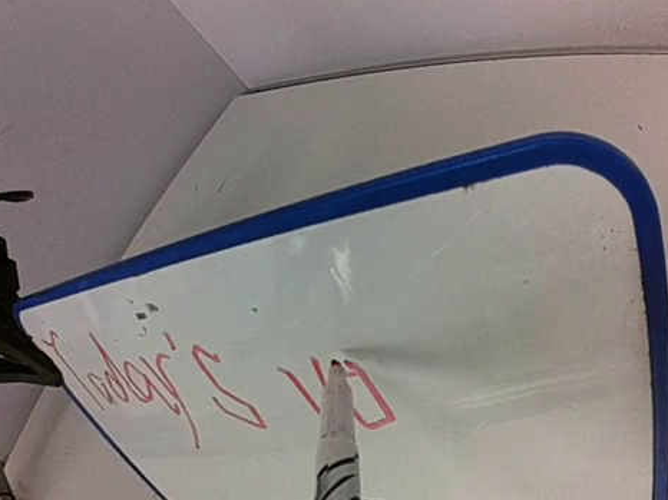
1. Estimate the camera's range to the spot at (628, 410). Answer in a sentence.
The camera sees the spot at (628, 410) at a depth of 111 millimeters.
2. What distance is the spot at (111, 280) from the camera at? Answer in a sentence.
Measured from the camera, the spot at (111, 280) is 174 millimeters away.
3. Compare the spot at (72, 36) with the spot at (326, 463): which one is closer to the camera? Answer in a sentence.
Out of the spot at (72, 36) and the spot at (326, 463), closest to the camera is the spot at (326, 463).
4. Looking at this photo, what's the depth of the spot at (480, 103)? Answer in a sentence.
The spot at (480, 103) is at a depth of 447 millimeters.
5. How much distance separates the camera from the spot at (258, 387)? Answer in a sentence.
The spot at (258, 387) lies at roughly 169 millimeters from the camera.
6. how far away is the spot at (389, 19) from the camera in this shot
Answer in a sentence.
The range from the camera to the spot at (389, 19) is 548 millimeters.
